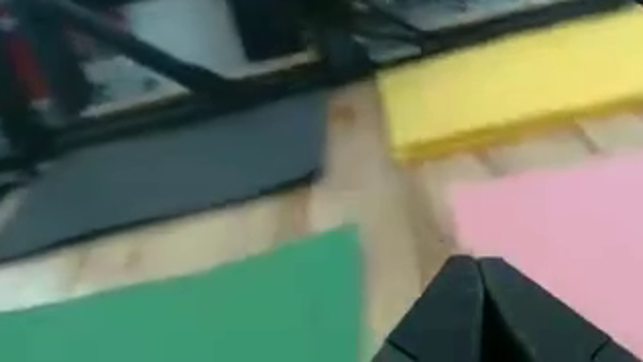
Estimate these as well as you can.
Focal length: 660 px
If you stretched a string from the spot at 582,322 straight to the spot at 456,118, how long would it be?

The distance is about 49.3 cm.

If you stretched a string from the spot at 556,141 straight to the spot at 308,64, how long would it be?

The distance is about 34.6 cm.

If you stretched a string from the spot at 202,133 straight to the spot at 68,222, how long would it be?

The distance is about 16.4 cm.

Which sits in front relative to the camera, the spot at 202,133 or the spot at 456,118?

the spot at 456,118

